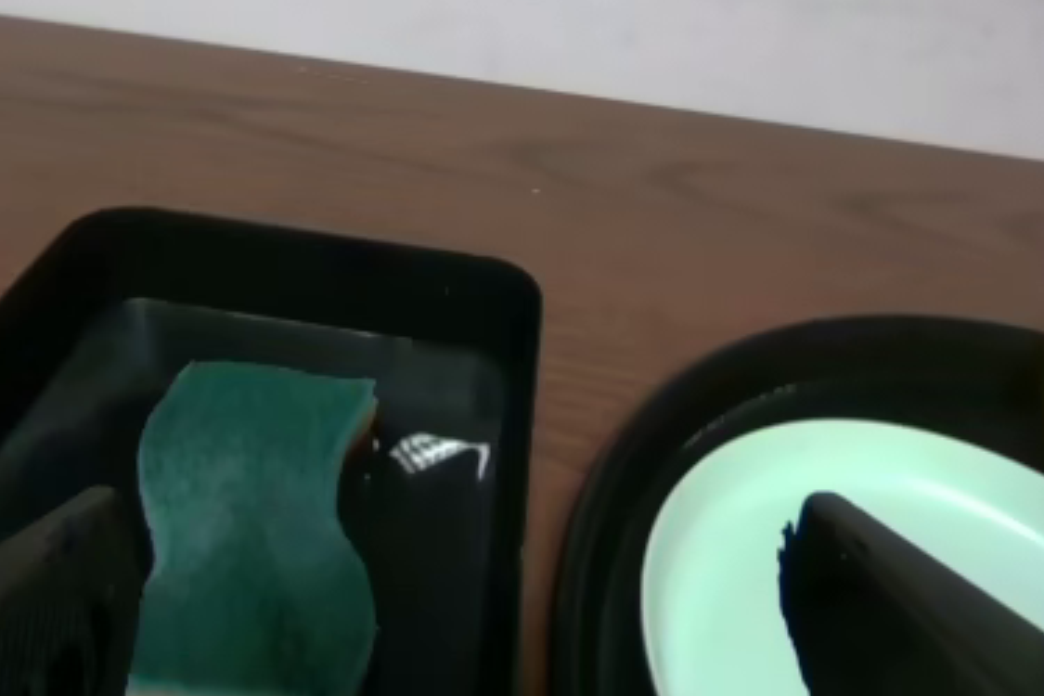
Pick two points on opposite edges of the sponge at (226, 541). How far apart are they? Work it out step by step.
Real size ≈ 5.5 cm
Edges: (155, 538), (352, 549)
Size in pixels = √((352 - 155)² + (549 - 538)²) = 197 px
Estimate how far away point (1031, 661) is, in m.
0.06
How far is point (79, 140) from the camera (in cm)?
50.0
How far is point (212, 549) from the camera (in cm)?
24.8
